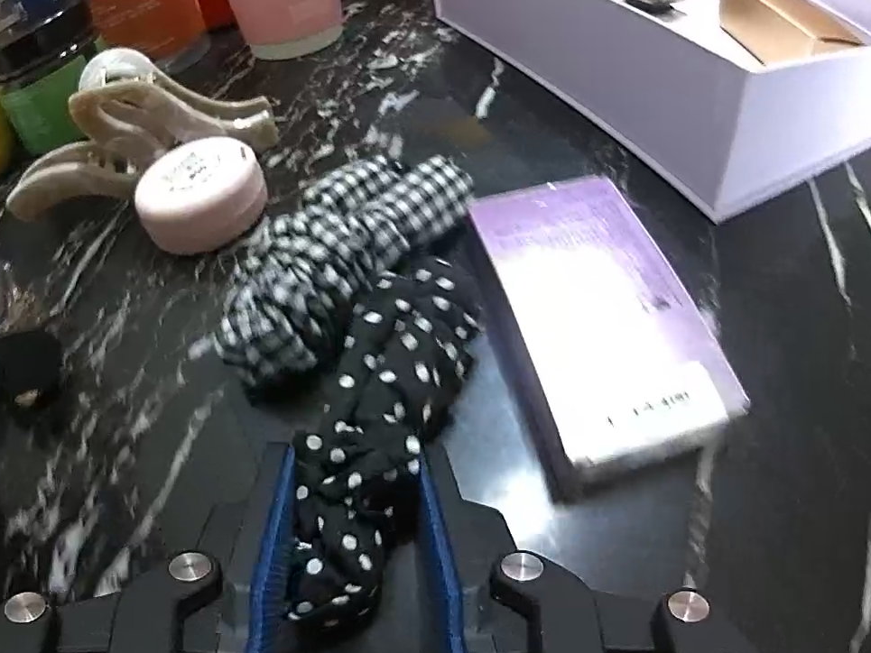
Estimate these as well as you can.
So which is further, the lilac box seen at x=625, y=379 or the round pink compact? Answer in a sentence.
Of the lilac box seen at x=625, y=379 and the round pink compact, the camera is farther from the round pink compact.

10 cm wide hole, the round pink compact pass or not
yes

